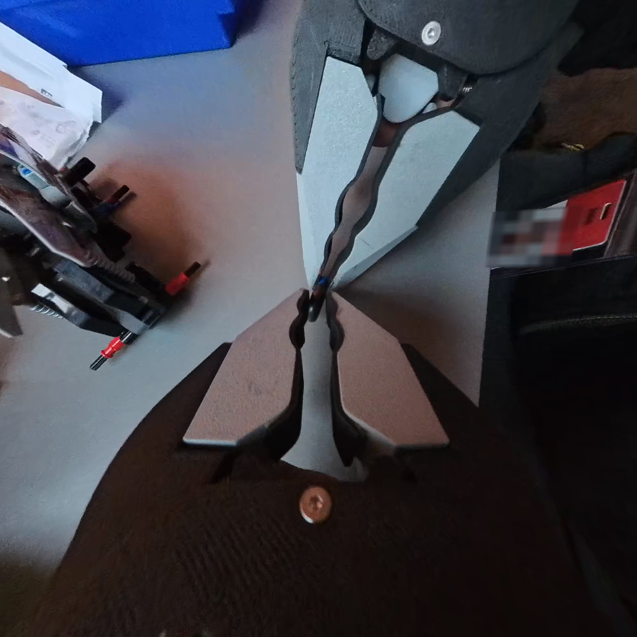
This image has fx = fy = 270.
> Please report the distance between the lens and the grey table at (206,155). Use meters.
0.221m
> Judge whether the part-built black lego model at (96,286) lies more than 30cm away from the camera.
Nope
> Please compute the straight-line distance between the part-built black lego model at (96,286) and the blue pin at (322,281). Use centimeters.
11.4cm
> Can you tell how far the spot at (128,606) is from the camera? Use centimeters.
3.9cm
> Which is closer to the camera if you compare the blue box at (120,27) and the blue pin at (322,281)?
The blue pin
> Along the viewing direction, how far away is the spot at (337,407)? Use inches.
2.9in
